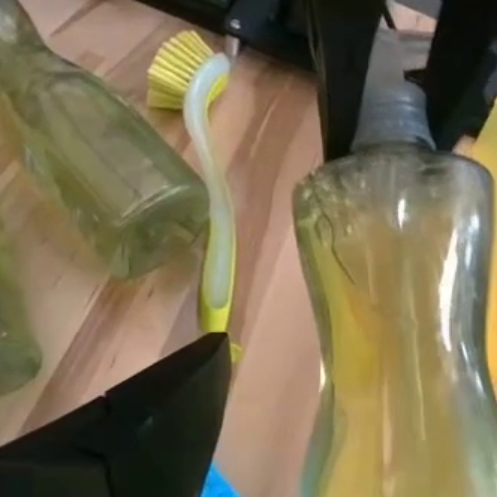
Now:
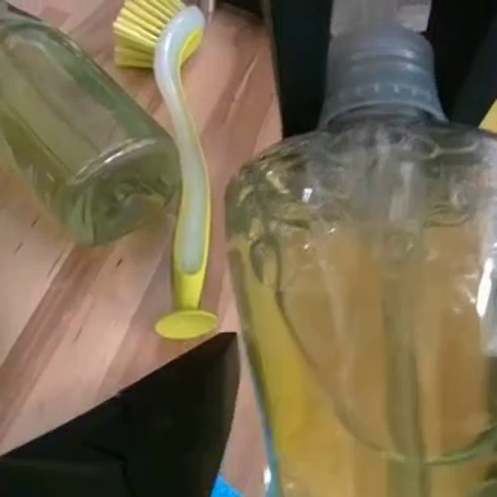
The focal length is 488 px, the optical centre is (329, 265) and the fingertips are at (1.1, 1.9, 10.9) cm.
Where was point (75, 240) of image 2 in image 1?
[110, 273]
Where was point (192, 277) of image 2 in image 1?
[219, 311]
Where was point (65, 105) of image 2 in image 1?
[109, 152]
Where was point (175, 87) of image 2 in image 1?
[203, 129]
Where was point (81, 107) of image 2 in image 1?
[123, 154]
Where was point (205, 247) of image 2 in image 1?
[231, 280]
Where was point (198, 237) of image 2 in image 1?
[225, 270]
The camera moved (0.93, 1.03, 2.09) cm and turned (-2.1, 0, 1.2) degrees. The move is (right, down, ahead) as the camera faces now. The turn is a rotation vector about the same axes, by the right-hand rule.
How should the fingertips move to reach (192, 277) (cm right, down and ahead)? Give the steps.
Same point in image 1: (219, 311)
Lens distortion: small
Without the rotation = (219, 311) rotated by (2.1, 0, -1.2) degrees = (220, 295)
Disparity in x = 220 - 192 = 28 px
Pixels from centre = 220 - 329 = -109 px
Depth = (focal length * move right - pixels from centre * move ahead) / disparity = (488 * 0.93 - (-109) * 2.09) / 28 = (453.84 - (-227.81)) / 28 = 681.65 / 28 = 24.3 cm
Right of the camera = (x - centre x) * depth / focal length = (192 - 329) * 24.3 / 488 = -6.8 cm
Down from the camera = (y - centre y) * depth / focal length = (277 - 265) * 24.3 / 488 = 0.6 cm
From the fingertips = (right, down, depth) - fingertips = (-6.8, 0.6, 24.3) - (1.1, 1.9, 10.9) = (-7.9, -1.3, 13.4) cm
Would the fingertips close on that exact spot? no
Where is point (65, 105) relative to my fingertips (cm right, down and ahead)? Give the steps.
Same point in image 1: (109, 152)
Lens distortion: small
Without the rotation = (109, 152) rotated by (2.1, 0, -1.2) degrees = (104, 138)
Disparity in x = 104 - 65 = 39 px
Pixels from centre = 104 - 329 = -225 px
Depth = (focal length * move right - pixels from centre * move ahead) / disparity = (488 * 0.93 - (-225) * 2.09) / 39 = (453.84 - (-470.25)) / 39 = 924.09 / 39 = 23.7 cm
Right of the camera ~ -13.0 cm
Down from the camera ~ -7.9 cm
From the fingertips = (right, down, depth) - fingertips = (-13.0, -7.9, 23.7) - (1.1, 1.9, 10.9) = (-14.1, -9.8, 12.8) cm
Would the fingertips close on that exact spot? no
